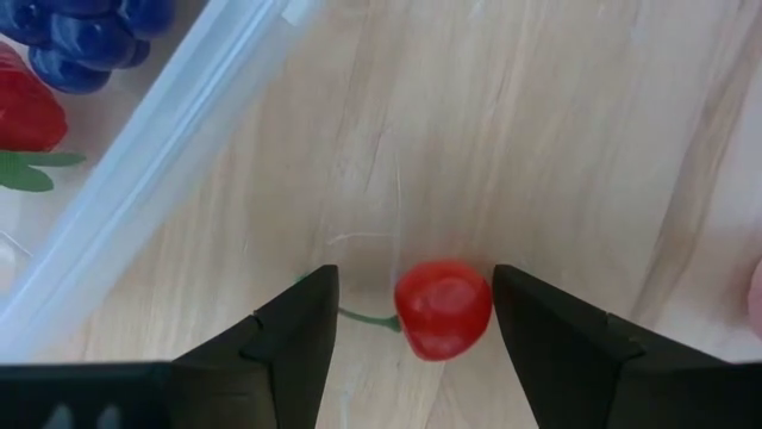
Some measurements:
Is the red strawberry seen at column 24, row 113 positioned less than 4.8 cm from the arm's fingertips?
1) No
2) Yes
1
